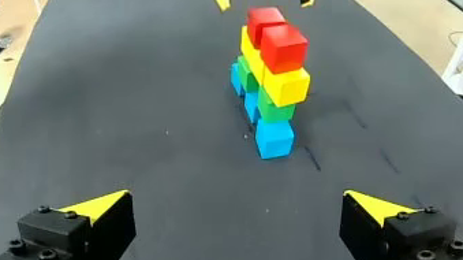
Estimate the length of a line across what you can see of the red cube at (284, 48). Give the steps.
Actual size: about 3.9 cm
Endpoints: (280, 26), (288, 70)
Size in the image = sqrt((288 - 280)^2 + (70 - 26)^2) = 45 px
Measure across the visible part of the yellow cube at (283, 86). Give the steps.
Actual size: about 4.2 cm
Endpoints: (261, 85), (307, 88)
Size in the image = sqrt((307 - 261)^2 + (88 - 85)^2) = 46 px
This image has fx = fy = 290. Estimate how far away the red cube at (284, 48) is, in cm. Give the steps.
Distance = focal length * actual size / size in the image = 290 * 3.9 / 45 = 25.1 cm
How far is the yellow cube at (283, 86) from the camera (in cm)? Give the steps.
Distance = focal length * actual size / size in the image = 290 * 4.2 / 46 = 26.5 cm
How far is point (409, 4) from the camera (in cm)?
250.4
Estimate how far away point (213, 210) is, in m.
0.247
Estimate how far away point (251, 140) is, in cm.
30.8
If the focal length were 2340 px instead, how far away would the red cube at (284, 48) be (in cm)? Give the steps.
Distance = focal length * actual size / size in the image = 2340 * 3.9 / 45 = 202.8 cm
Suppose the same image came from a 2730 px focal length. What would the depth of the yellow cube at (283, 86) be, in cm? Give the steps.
Distance = focal length * actual size / size in the image = 2730 * 4.2 / 46 = 249.3 cm
